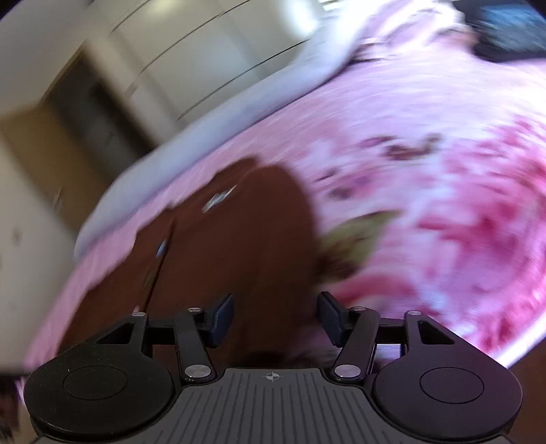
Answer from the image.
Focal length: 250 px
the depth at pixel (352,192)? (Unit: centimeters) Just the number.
25.2

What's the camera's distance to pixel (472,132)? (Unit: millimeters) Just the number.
204

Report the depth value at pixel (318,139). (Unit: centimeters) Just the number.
41.8

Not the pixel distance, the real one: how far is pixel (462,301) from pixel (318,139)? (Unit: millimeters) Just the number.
368

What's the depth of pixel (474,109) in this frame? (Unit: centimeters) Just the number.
22.6

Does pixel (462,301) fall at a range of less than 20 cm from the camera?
yes

